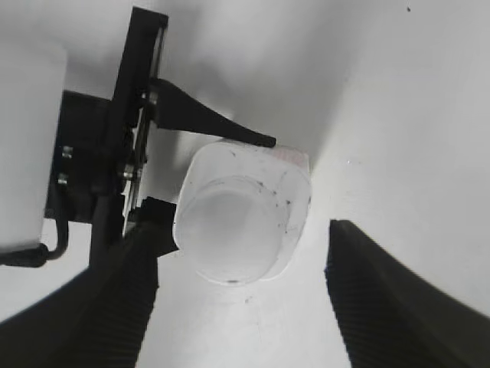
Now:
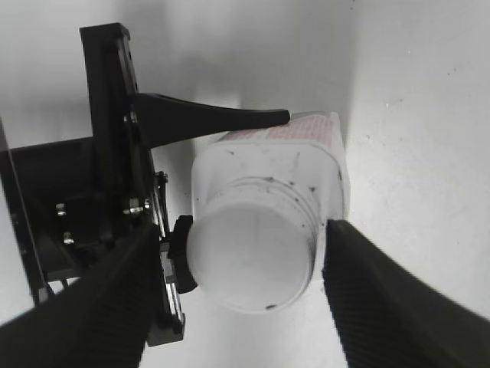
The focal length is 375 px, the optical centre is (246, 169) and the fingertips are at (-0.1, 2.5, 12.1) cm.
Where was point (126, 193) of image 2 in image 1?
[123, 158]
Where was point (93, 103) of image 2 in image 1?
[121, 72]
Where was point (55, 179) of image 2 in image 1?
[67, 123]
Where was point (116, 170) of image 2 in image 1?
[122, 136]
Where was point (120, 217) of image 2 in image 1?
[112, 177]
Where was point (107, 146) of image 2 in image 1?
[121, 113]
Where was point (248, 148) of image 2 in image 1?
[248, 155]
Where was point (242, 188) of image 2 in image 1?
[241, 183]
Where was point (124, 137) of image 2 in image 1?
[136, 111]
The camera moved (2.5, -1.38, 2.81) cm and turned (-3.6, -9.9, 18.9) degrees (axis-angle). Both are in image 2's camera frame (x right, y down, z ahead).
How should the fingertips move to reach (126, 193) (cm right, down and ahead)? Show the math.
Same point in image 1: (123, 158)
Lens distortion: small
Corrected for the turn = (123, 158) rotated by (3.6, 9.9, -18.9) degrees = (190, 164)
Disparity in x = 190 - 126 = 64 px
Pixels from centre = 190 - 246 = -56 px
Depth = (focal length * move right - pixels from centre * move ahead) / disparity = (375 * 2.5 - (-56) * 2.81) / 64 = (937.5 - (-157.36)) / 64 = 1094.86 / 64 = 17.1 cm
Right of the camera = (x - centre x) * depth / focal length = (126 - 246) * 17.1 / 375 = -5.5 cm
Down from the camera = (y - centre y) * depth / focal length = (193 - 169) * 17.1 / 375 = 1.1 cm
Offset = (right, down, depth) - fingertips = (-5.5, 1.1, 17.1) - (-0.1, 2.5, 12.1) = (-5.4, -1.4, 5.0) cm
Between the fingers? no
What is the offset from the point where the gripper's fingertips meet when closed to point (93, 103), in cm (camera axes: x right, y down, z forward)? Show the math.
Same point in image 1: (121, 72)
Lens distortion: small
Corrected for the turn = (121, 72) rotated by (3.6, 9.9, -18.9) degrees = (160, 86)
Disparity in x = 160 - 93 = 67 px
Pixels from centre = 160 - 246 = -86 px
Depth = (focal length * move right - pixels from centre * move ahead) / disparity = (375 * 2.5 - (-86) * 2.81) / 67 = (937.5 - (-241.66)) / 67 = 1179.16 / 67 = 17.6 cm
Right of the camera = (x - centre x) * depth / focal length = (93 - 246) * 17.6 / 375 = -7.2 cm
Down from the camera = (y - centre y) * depth / focal length = (103 - 169) * 17.6 / 375 = -3.1 cm
Offset = (right, down, depth) - fingertips = (-7.2, -3.1, 17.6) - (-0.1, 2.5, 12.1) = (-7.1, -5.6, 5.5) cm
Between the fingers? no
